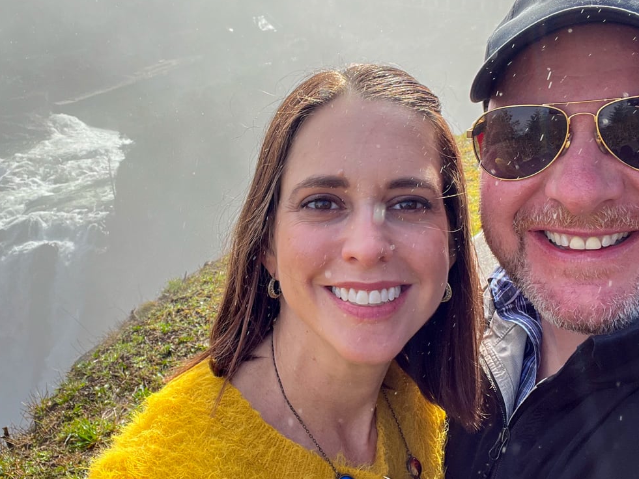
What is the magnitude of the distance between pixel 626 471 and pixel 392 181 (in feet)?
3.04

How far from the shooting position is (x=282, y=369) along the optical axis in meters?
1.82

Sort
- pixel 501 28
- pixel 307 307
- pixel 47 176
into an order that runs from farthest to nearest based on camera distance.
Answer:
1. pixel 47 176
2. pixel 501 28
3. pixel 307 307

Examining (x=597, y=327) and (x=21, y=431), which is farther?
(x=21, y=431)

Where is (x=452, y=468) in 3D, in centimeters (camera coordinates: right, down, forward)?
(44, 78, 209)

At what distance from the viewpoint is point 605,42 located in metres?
1.84

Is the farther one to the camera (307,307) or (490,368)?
(490,368)

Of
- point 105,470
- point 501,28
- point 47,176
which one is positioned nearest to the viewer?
point 105,470

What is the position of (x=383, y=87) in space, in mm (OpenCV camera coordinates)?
(197, -480, 1819)

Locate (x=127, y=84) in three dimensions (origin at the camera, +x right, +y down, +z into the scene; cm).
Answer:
(-1712, -1391, 4922)

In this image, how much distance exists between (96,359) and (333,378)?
7.80 meters

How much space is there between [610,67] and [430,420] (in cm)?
132

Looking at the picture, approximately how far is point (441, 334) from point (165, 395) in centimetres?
107

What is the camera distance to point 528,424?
184cm

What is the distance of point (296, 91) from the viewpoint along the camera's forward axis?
1.86 meters

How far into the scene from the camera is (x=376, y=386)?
6.45ft

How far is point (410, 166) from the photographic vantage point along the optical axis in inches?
67.5

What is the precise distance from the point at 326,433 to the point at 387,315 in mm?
432

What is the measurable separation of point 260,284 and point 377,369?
1.53 ft

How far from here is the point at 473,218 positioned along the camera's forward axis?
302 inches

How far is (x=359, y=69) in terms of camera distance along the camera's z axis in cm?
187

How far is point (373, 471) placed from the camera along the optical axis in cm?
183

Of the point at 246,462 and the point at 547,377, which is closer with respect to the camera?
the point at 246,462
